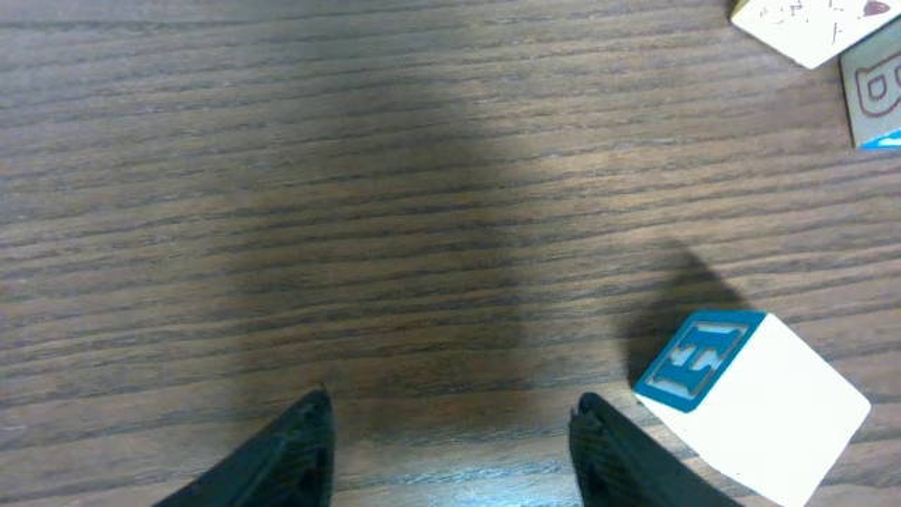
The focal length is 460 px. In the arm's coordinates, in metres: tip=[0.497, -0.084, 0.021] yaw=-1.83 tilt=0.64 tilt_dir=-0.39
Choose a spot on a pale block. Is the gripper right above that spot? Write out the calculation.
Pale block: pixel (736, 386)
Going straight down, the gripper lands at: (440, 398)
Gap right in the picture ≈ 0.062 m
Gap up in the picture ≈ 0.006 m
Picture right, in the arm's axes = (cos(yaw), sin(yaw)) = (cos(-1.83), sin(-1.83)) = (-0.256, -0.967)
Picture up, in the arm's axes = (-sin(yaw), cos(yaw)) = (0.967, -0.256)
Move = gap right × picture right + gap up × picture up = 0.062 × (-0.256, -0.967) + 0.006 × (0.967, -0.256) = (-0.010, -0.061) m
Goal = tip + move = (0.497, -0.084) + (-0.010, -0.061) = (0.487, -0.145) m
Length of the move = √((-0.010)² + (-0.061)²) = 0.062 m
Lined up (within 0.02 m)? 0.062 ≥ 0.02, so no
